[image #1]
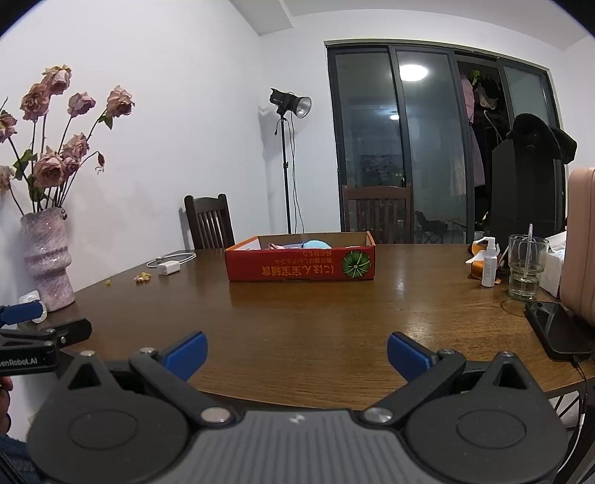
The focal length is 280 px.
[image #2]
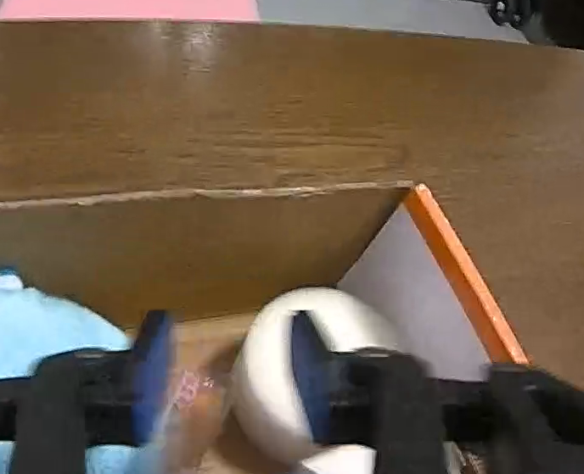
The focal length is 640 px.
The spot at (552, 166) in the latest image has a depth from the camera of 1.2 ft.
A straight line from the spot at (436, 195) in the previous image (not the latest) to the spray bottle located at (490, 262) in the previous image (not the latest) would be 6.4 ft long.
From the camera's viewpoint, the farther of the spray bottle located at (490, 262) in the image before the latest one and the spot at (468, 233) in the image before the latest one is the spot at (468, 233) in the image before the latest one.
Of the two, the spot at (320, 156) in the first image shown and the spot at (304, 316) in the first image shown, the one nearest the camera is the spot at (304, 316) in the first image shown.
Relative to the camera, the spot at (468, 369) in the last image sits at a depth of 0.7 ft.
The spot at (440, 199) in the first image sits 6.9 ft from the camera.
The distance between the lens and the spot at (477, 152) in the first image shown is 7.5 ft.
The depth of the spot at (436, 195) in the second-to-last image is 6.9 ft.
